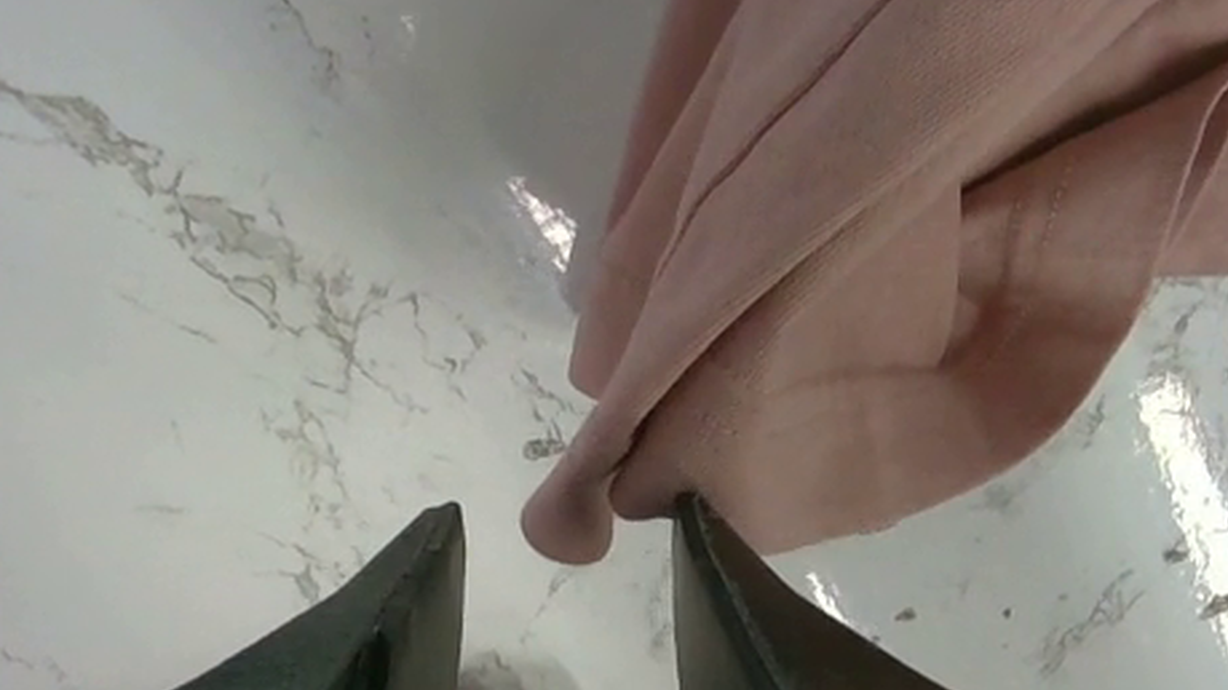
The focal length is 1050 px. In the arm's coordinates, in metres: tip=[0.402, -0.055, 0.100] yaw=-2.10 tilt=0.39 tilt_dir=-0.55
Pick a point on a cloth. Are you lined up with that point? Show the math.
Cloth: at (1036, 30)
Spot straight below the gripper: (562, 525)
Error right in the image ≈ 0.058 m
Error up in the image ≈ 0.066 m
Image right, in the arm's axes = (cos(yaw), sin(yaw)) = (cos(-2.10), sin(-2.10)) = (-0.505, -0.863)
Image up, in the arm's axes = (-sin(yaw), cos(yaw)) = (0.863, -0.505)
Move = error right × image right + error up × image up = 0.058 × (-0.505, -0.863) + 0.066 × (0.863, -0.505) = (0.028, -0.083) m
Target = tip + move = (0.402, -0.055) + (0.028, -0.083) = (0.430, -0.138) m
Distance to move = √(0.028² + (-0.083)²) = 0.088 m
Lined up (within 0.02 m)? 0.088 ≥ 0.02, so no
